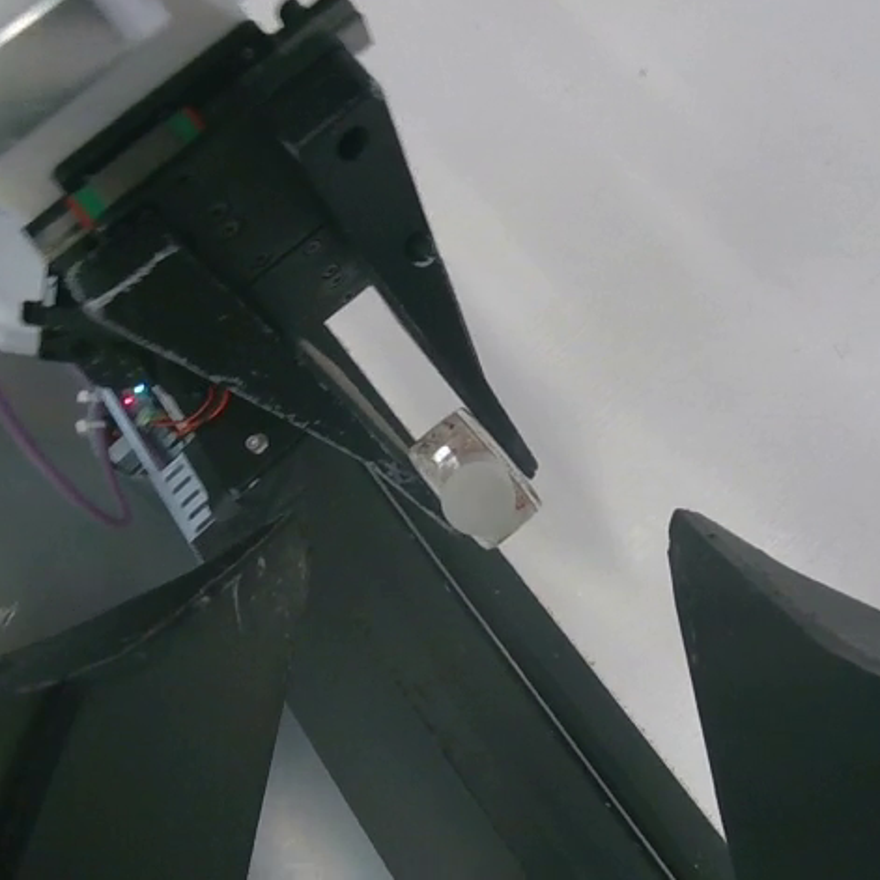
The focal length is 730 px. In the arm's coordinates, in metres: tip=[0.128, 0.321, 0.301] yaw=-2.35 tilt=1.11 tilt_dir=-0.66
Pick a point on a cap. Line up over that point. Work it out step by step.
Cap: at (479, 492)
Spot straight below the gripper: (613, 574)
Error right in the picture ≈ -0.012 m
Error up in the picture ≈ 0.014 m
Picture right, in the arm's axes = (cos(yaw), sin(yaw)) = (cos(-2.35), sin(-2.35)) = (-0.703, -0.711)
Picture up, in the arm's axes = (-sin(yaw), cos(yaw)) = (0.711, -0.703)
Move = error right * picture right + error up * picture up = -0.012 * (-0.703, -0.711) + 0.014 * (0.711, -0.703) = (0.018, -0.001) m
Goal = tip + move = (0.128, 0.321) + (0.018, -0.001) = (0.146, 0.320) m
Length of the move = sqrt(0.018^2 + (-0.001)^2) = 0.018 m
Lined up before moving (within 0.02 m)? 0.018 < 0.02, so yes
